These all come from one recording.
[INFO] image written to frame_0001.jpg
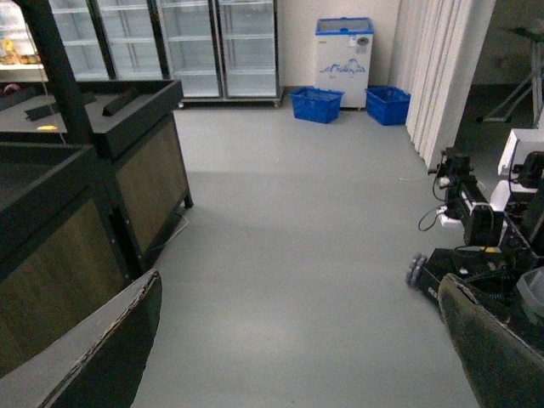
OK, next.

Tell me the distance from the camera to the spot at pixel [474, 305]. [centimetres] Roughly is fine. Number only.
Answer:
8
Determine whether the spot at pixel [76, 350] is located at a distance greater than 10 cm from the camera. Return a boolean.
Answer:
false
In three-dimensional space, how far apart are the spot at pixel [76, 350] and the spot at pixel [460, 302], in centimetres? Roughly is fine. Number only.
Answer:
9
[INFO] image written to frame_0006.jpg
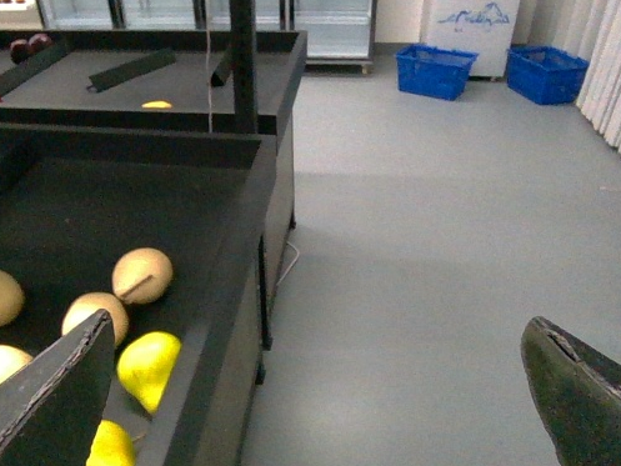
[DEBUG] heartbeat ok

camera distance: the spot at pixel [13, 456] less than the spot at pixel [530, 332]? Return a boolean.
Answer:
true
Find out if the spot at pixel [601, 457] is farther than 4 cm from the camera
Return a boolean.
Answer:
true
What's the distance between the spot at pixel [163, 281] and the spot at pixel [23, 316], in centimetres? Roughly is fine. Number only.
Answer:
20
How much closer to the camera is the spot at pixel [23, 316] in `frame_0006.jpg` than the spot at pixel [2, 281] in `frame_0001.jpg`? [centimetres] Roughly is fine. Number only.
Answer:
12
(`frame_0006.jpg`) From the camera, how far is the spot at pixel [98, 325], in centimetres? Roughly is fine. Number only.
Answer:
9
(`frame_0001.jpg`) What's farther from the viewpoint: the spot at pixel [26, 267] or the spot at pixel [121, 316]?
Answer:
spot at pixel [26, 267]
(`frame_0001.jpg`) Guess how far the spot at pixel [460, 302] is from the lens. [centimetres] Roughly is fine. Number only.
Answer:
9
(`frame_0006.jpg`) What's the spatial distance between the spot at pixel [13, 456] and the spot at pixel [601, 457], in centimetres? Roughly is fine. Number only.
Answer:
9
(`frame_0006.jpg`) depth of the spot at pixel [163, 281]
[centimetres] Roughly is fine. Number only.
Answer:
70
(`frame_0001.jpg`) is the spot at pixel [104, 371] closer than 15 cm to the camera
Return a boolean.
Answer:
true
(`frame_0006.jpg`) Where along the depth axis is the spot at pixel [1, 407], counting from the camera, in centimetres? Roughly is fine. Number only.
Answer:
7
